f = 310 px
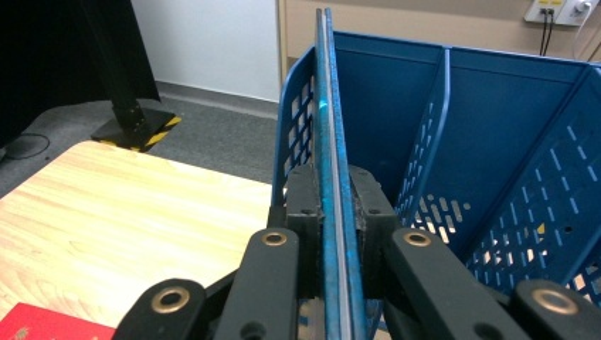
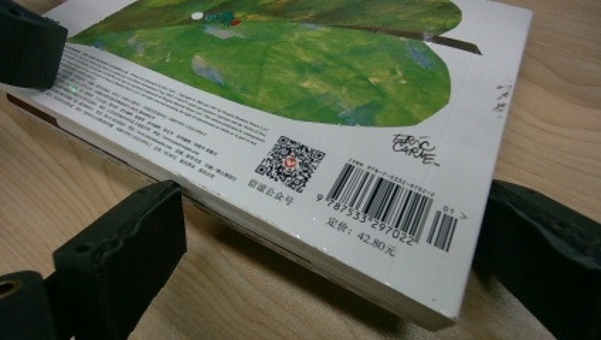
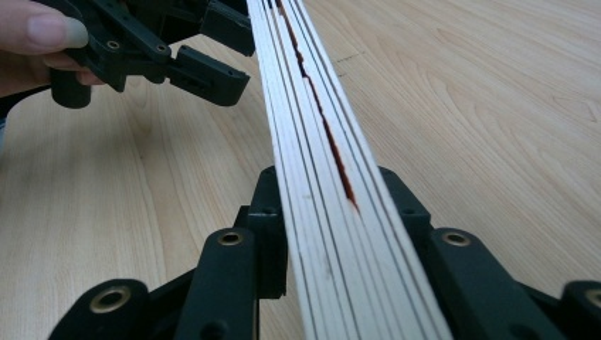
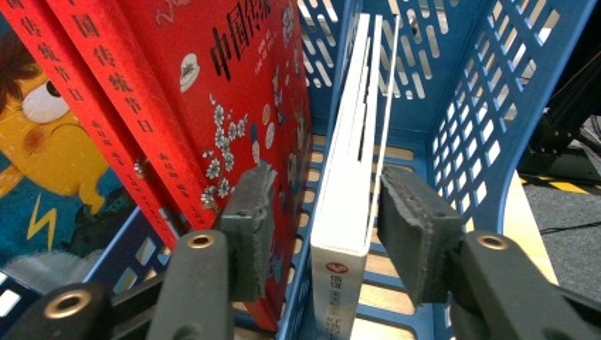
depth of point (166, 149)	0.08 meters
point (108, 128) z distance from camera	0.09 meters
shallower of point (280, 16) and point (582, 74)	point (280, 16)
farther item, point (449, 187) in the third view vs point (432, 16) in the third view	point (432, 16) in the third view
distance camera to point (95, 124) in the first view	1.63 meters
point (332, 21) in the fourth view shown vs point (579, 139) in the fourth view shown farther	point (579, 139) in the fourth view shown
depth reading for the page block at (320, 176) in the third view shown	0.08 meters
